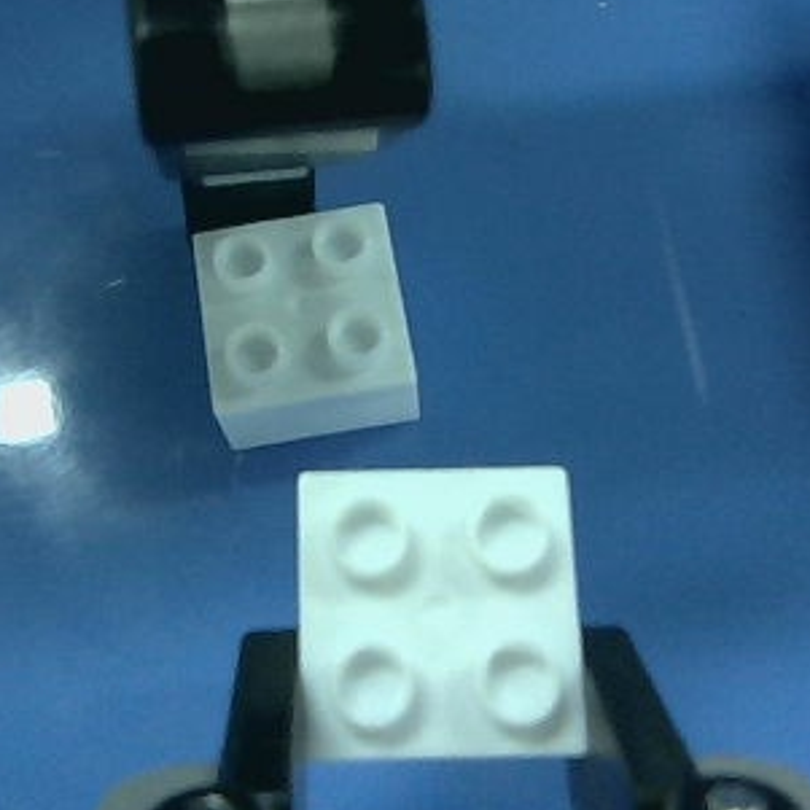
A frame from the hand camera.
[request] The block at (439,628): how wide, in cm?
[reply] 3.1 centimeters
